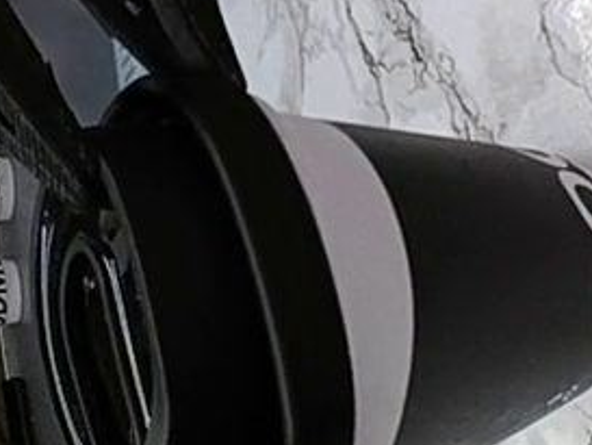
[request] depth from camera for point (510, 48)
Measure in centimeters.
[reply] 19.8 centimeters
[request] depth from camera for point (354, 155)
Measure in centimeters.
[reply] 11.4 centimeters
[request] depth from camera for point (198, 131)
Measure in centimeters.
[reply] 10.3 centimeters
[request] depth from camera for point (213, 309)
Measure in centimeters.
[reply] 9.5 centimeters
[request] depth from camera for point (24, 242)
Measure in centimeters.
[reply] 64.6 centimeters
[request] depth from camera for point (419, 237)
Measure in centimeters.
[reply] 11.2 centimeters
[request] What's the z-distance of point (541, 242) from the camera? Measure in centimeters.
[reply] 13.2 centimeters
[request] Give the 3D distance separating point (419, 237) and point (24, 242). Measure in centimeters.
[reply] 59.5 centimeters
